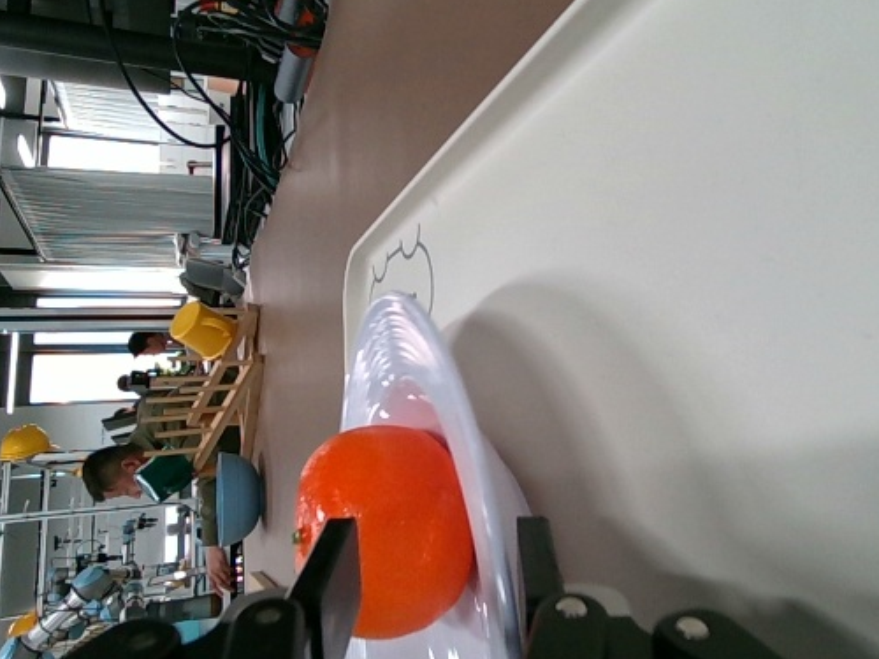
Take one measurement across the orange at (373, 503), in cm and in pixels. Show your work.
Physical size ≈ 6.2 cm
Edges: (357, 430), (403, 634)
Apparent size = √((403 − 357)² + (634 − 430)²) = 209 px
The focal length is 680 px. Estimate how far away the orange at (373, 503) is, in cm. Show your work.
Depth = focal length × physical size / apparent size = 680 × 6.2 / 209 = 20.2 cm
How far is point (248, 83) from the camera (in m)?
0.883
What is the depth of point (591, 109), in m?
0.190
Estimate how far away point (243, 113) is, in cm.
92.2
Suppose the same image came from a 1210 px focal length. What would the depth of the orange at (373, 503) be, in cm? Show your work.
Depth = focal length × physical size / apparent size = 1210 × 6.2 / 209 = 35.9 cm
